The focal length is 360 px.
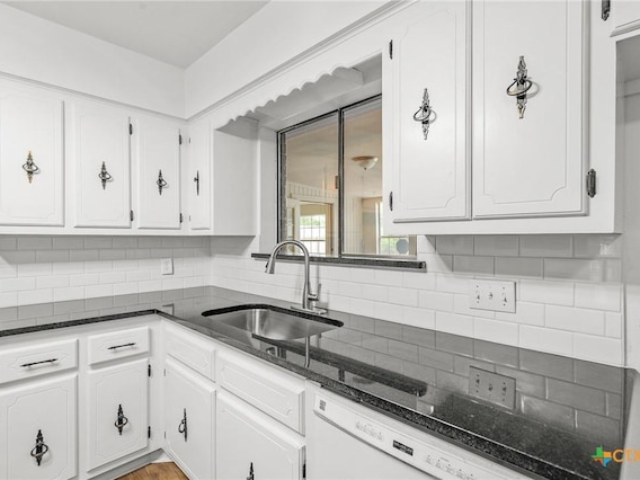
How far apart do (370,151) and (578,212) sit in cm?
125

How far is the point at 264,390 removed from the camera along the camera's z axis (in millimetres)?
1345

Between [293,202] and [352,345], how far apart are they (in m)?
1.45

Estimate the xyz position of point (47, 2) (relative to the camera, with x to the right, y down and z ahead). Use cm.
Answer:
(-144, -125, 192)

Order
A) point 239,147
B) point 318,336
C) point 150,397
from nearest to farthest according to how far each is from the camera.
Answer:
point 318,336
point 150,397
point 239,147

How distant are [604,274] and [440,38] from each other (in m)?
0.92

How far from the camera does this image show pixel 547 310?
1.21 meters

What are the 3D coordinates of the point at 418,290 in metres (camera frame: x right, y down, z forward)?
(0.44, 0.22, 1.56)

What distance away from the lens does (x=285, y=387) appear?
4.09ft

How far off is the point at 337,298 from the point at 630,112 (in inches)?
55.5

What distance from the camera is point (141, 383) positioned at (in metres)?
2.05

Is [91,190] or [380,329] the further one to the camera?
[91,190]

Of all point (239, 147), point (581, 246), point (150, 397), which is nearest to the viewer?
point (581, 246)

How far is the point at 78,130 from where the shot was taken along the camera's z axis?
214 centimetres

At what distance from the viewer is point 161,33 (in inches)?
85.8

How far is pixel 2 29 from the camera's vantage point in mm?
1921

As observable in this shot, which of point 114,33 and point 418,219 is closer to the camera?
point 418,219

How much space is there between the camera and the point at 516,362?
1141 mm

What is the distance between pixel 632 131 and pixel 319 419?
1.31 meters

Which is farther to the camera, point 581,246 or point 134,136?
point 134,136

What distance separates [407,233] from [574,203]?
51 centimetres

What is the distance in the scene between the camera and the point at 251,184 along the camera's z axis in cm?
258

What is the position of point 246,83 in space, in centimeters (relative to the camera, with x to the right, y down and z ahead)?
(-42, -89, 203)
